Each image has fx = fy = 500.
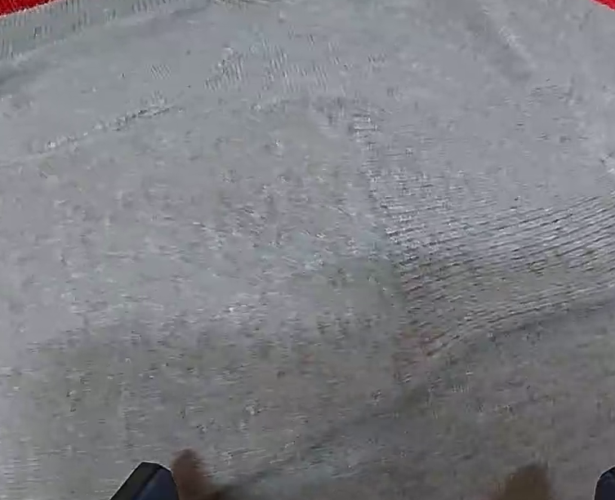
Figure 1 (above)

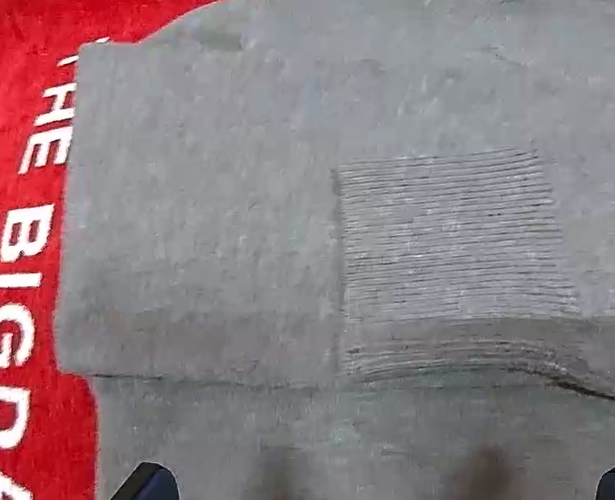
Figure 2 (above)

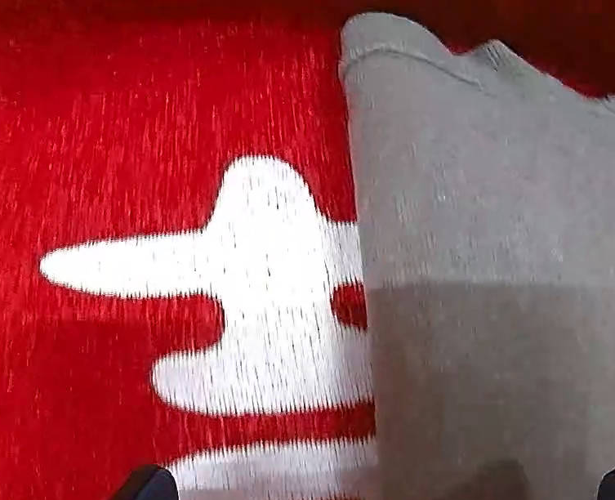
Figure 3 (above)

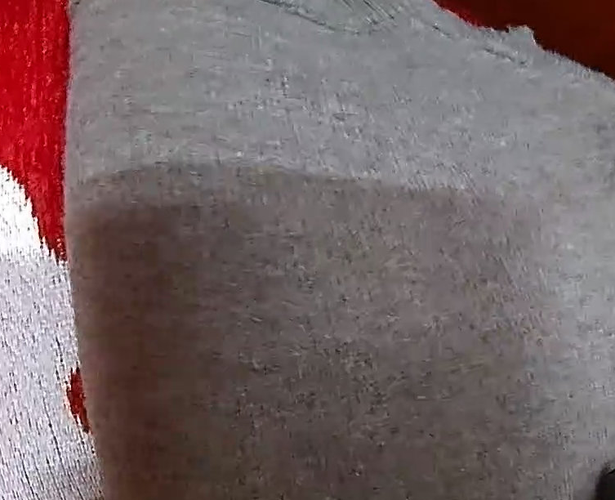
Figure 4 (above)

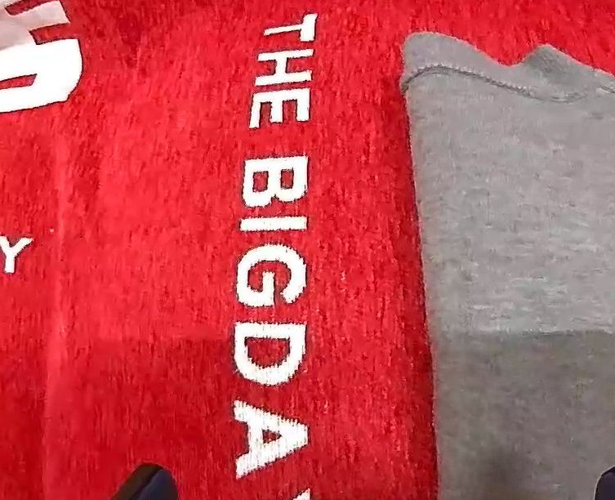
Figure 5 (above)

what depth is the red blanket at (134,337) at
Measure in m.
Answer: 0.253
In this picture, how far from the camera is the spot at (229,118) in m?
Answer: 0.282
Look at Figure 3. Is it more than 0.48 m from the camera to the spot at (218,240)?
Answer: no
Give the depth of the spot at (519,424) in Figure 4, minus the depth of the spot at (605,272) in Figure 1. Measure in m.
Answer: -0.056
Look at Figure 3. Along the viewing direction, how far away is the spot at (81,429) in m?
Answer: 0.177
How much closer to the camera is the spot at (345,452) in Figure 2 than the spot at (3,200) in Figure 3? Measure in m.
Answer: 0.039
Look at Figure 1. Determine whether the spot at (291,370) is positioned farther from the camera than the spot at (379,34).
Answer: no
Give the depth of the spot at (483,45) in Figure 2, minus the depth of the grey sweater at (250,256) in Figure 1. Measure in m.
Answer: 0.054
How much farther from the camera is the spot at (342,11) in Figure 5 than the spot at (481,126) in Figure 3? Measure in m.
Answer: 0.103
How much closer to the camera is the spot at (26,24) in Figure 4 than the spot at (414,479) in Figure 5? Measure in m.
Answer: 0.068
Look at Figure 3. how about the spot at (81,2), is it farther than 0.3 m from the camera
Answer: no
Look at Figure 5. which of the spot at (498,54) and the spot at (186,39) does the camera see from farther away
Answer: spot at (186,39)
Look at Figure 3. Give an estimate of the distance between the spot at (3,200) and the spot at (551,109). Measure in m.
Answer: 0.253
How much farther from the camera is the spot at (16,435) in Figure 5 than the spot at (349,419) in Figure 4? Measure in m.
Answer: 0.182
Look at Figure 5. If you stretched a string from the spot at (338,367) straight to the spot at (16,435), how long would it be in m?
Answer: 0.219
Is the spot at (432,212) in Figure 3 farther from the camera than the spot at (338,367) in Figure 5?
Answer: no
